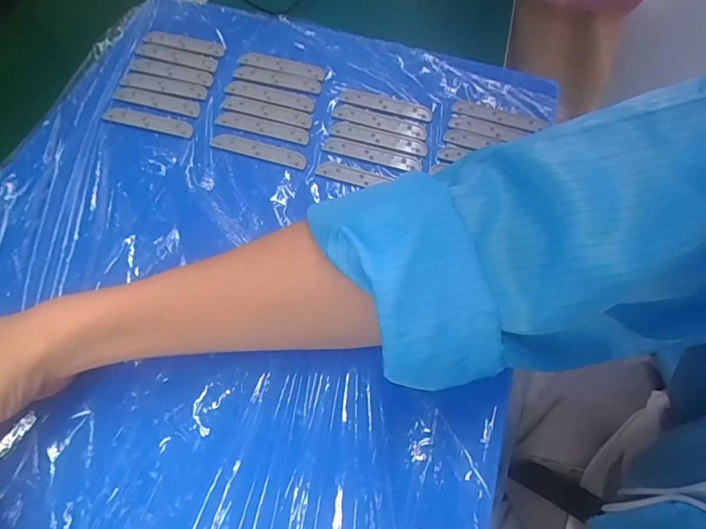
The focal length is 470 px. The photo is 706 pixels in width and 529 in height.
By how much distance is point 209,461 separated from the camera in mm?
266

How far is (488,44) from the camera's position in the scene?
71.6cm

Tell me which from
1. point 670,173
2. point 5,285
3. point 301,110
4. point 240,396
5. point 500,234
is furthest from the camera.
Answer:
point 301,110

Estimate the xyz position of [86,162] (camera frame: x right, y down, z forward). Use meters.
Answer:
(-0.203, -0.078, 0.361)

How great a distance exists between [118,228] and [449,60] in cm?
30.1

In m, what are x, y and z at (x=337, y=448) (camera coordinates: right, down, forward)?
(-0.009, 0.104, 0.266)

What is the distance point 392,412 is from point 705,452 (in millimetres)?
162

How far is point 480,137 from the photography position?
1.230ft

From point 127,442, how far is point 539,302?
0.238m

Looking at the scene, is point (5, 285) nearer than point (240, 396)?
No

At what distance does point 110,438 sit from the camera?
10.63 inches

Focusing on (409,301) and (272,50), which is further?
(272,50)

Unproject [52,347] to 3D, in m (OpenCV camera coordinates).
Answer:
(-0.148, 0.041, 0.233)

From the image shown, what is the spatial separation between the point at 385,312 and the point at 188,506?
15.4cm

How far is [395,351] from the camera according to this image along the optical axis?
0.223 meters

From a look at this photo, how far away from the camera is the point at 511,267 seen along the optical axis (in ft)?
0.794

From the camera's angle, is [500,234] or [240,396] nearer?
[500,234]

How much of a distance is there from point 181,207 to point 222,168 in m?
0.045

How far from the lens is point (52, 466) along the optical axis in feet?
0.850

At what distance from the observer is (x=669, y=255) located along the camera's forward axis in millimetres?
195

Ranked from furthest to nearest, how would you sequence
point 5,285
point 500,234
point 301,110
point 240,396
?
point 301,110, point 5,285, point 240,396, point 500,234

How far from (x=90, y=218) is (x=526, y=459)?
16.58 inches

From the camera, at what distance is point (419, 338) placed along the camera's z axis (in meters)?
0.225
